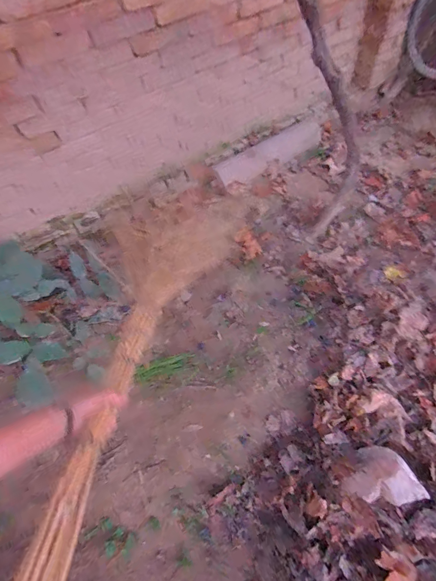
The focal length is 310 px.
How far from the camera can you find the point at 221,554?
33.93 inches

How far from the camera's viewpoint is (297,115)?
1.762 m

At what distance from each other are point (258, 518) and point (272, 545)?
6.7 cm

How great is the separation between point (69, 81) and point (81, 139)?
20.6cm

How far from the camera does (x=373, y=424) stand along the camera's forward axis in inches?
35.90

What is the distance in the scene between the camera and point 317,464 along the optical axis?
2.880 feet

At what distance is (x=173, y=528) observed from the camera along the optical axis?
2.926 ft

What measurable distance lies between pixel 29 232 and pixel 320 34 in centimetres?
175.4

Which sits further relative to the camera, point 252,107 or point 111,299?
point 252,107

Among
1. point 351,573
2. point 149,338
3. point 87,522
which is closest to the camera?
point 351,573

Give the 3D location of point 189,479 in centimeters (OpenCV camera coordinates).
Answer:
(-8.4, 56.6, 93.4)

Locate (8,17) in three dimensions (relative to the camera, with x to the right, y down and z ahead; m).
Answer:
(-0.613, -0.797, 0.911)

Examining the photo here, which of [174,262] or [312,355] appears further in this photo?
[174,262]

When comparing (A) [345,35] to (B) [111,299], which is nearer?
(B) [111,299]

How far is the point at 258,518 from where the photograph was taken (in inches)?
34.10

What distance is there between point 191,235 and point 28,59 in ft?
2.600

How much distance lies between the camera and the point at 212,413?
102.2 centimetres

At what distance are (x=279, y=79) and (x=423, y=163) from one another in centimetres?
89.7

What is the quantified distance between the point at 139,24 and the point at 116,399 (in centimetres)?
128.9

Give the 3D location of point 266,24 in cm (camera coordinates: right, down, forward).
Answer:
(21.7, -118.7, 138.9)

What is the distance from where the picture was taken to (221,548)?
86.6cm

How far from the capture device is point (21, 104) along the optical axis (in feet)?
3.564

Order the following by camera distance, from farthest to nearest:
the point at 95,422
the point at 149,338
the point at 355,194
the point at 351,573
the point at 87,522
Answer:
1. the point at 355,194
2. the point at 149,338
3. the point at 87,522
4. the point at 351,573
5. the point at 95,422
